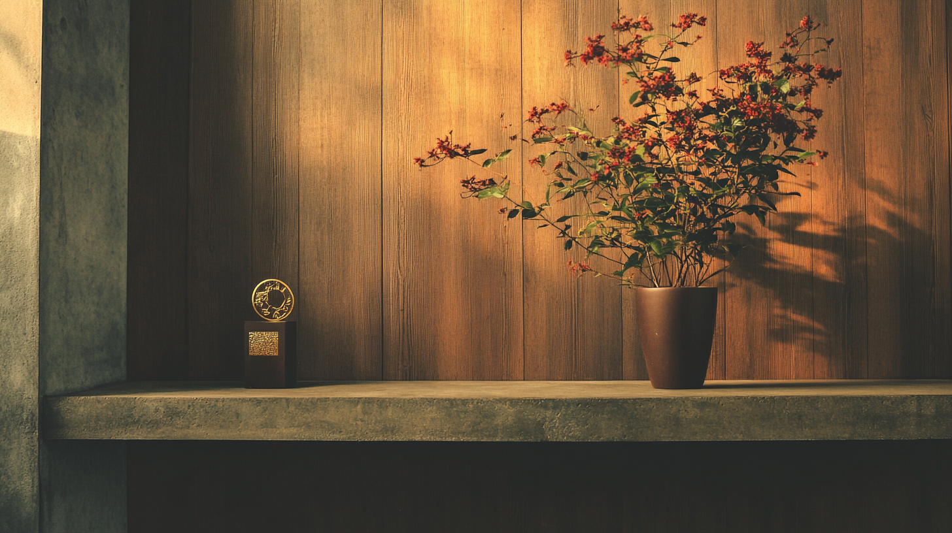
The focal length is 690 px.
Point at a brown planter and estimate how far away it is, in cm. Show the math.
Location: (677, 333)
Opposite edges: (675, 287), (678, 387)
Span in the image = sqrt((678 - 675)^2 + (387 - 287)^2) = 100 px
Actual span: about 17.1 cm
Distance from the camera = focal length * actual span / span in the image = 690 * 17.1 / 100 = 118.0 cm
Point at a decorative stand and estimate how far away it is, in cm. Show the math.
Location: (271, 354)
Opposite edges: (271, 322), (271, 387)
Span in the image = 387 - 322 = 65 px
Actual span: about 11.8 cm
Distance from the camera = focal length * actual span / span in the image = 690 * 11.8 / 65 = 125.3 cm
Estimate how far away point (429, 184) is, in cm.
139.2
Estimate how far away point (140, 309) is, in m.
1.391
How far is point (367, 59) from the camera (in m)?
1.402
